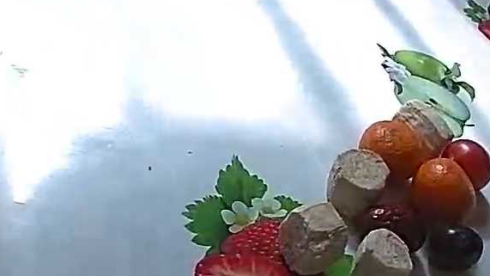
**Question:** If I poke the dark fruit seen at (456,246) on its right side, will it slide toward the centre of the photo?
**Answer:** Yes.

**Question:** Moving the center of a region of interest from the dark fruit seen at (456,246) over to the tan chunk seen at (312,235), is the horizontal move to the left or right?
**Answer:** Left.

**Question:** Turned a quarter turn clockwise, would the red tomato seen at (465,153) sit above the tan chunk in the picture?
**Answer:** No.

